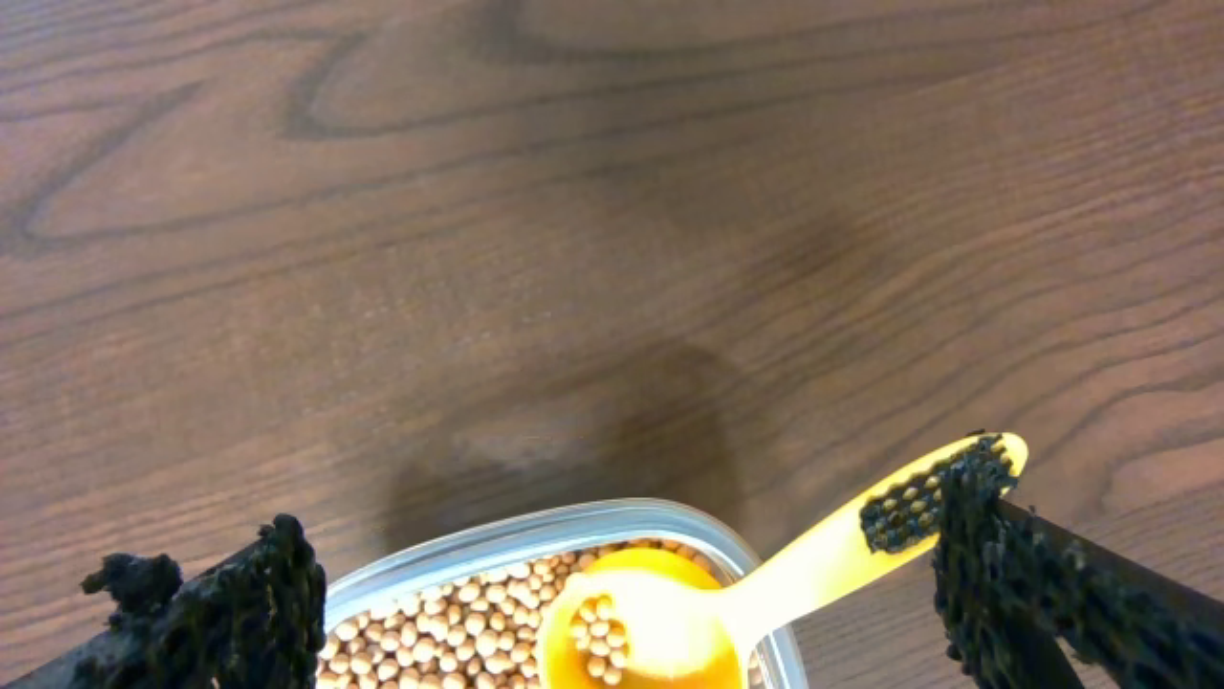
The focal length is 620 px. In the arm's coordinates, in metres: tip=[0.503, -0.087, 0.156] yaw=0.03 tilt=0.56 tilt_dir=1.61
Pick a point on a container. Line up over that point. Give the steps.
Container: at (588, 525)
Spot straight below the gripper: (608, 499)
Gap right in the picture ≈ -0.006 m
Gap up in the picture ≈ -0.007 m
Picture right, in the arm's axes = (cos(yaw), sin(yaw)) = (cos(0.03), sin(0.03)) = (1.000, 0.030)
Picture up, in the arm's axes = (-sin(yaw), cos(yaw)) = (-0.030, 1.000)
Move = gap right · picture right + gap up · picture up = -0.006 · (1.000, 0.030) + (-0.007) · (-0.030, 1.000) = (-0.006, -0.007) m
Goal = tip + move = (0.503, -0.087) + (-0.006, -0.007) = (0.497, -0.094) m
Distance to move = √((-0.006)² + (-0.007)²) = 0.009 m
Lined up before moving (within 0.02 m)? 0.009 < 0.02, so yes
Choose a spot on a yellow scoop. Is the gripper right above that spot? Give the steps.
Yellow scoop: at (695, 622)
Spot straight below the gripper: (608, 499)
Gap right in the picture ≈ 0.025 m
Gap up in the picture ≈ -0.035 m
Picture right, in the arm's axes = (cos(yaw), sin(yaw)) = (cos(0.03), sin(0.03)) = (1.000, 0.030)
Picture up, in the arm's axes = (-sin(yaw), cos(yaw)) = (-0.030, 1.000)
Move = gap right · picture right + gap up · picture up = 0.025 · (1.000, 0.030) + (-0.035) · (-0.030, 1.000) = (0.026, -0.034) m
Goal = tip + move = (0.503, -0.087) + (0.026, -0.034) = (0.529, -0.121) m
Distance to move = √(0.026² + (-0.034)²) = 0.043 m
Lined up (within 0.02 m)? 0.043 ≥ 0.02, so no
